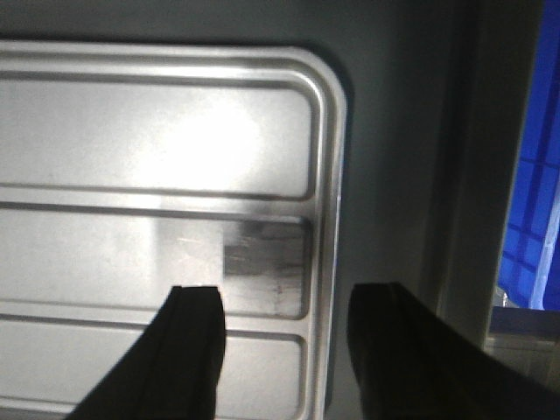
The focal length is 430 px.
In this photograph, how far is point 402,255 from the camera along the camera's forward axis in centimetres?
15.5

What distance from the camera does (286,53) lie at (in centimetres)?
13.6

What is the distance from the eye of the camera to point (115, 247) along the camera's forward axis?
0.158m

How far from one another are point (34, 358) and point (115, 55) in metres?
0.126

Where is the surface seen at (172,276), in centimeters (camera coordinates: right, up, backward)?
(-3.9, -3.0, -15.9)

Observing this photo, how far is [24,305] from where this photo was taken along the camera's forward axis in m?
0.170

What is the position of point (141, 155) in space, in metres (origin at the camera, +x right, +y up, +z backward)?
(-0.047, 0.014, -0.148)

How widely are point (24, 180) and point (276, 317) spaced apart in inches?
4.06

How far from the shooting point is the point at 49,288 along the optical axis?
0.166 m

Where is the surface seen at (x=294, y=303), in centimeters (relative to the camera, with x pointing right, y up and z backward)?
(0.5, -3.9, -15.8)

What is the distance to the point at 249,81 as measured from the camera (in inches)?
5.46

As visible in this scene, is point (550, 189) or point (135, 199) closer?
point (135, 199)

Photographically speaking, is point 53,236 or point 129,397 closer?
point 129,397

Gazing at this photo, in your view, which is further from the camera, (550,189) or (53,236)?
(550,189)

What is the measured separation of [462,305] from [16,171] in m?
0.164

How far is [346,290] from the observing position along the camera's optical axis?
0.160m

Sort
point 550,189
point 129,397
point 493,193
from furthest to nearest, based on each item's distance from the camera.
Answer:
point 550,189, point 493,193, point 129,397

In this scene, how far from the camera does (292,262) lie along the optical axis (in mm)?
154

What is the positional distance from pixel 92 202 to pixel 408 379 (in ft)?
0.404

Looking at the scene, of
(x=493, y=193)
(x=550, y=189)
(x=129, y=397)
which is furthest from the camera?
(x=550, y=189)

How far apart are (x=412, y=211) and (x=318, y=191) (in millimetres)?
34

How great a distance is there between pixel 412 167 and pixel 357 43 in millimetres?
45

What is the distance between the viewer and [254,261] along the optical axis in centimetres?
15.5
